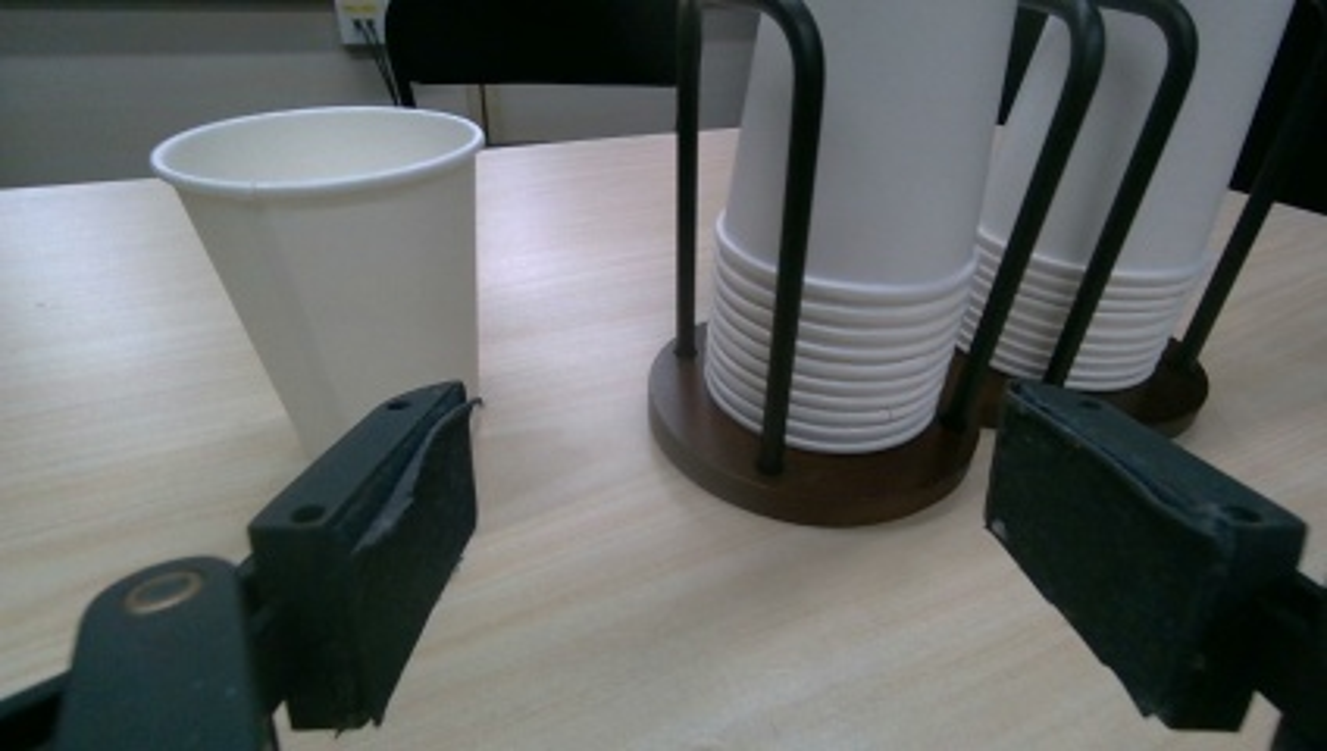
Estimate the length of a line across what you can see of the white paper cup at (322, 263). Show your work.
Real size ≈ 6.3 cm
Endpoints: (232, 301), (475, 201)
Apparent size = √((475 - 232)² + (301 - 201)²) = 263 px
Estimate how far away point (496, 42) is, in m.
0.931
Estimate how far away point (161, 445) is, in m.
0.209
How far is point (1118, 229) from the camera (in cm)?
18.8
